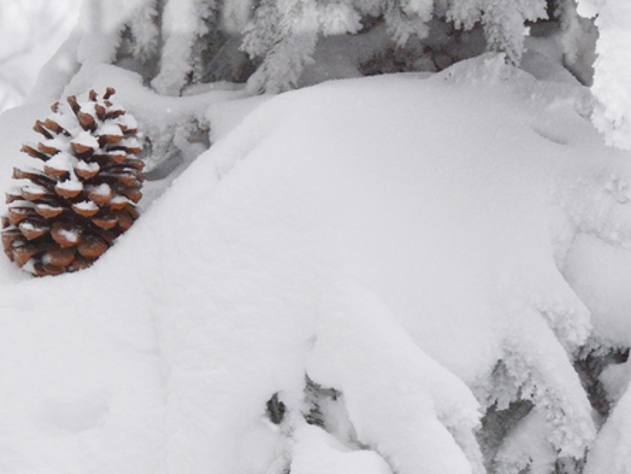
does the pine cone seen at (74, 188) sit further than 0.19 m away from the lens Yes.
